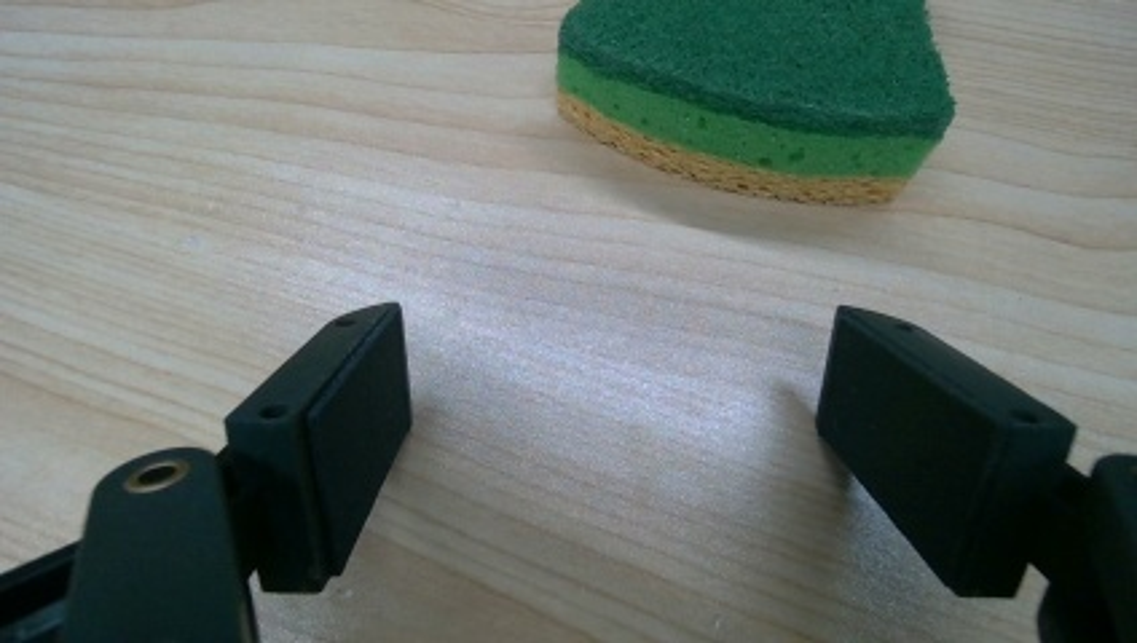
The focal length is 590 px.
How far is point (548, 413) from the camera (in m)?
0.11
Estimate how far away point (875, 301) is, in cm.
11.8
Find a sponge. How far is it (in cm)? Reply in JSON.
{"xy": [770, 97], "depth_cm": 10.8}
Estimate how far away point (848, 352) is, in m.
0.08
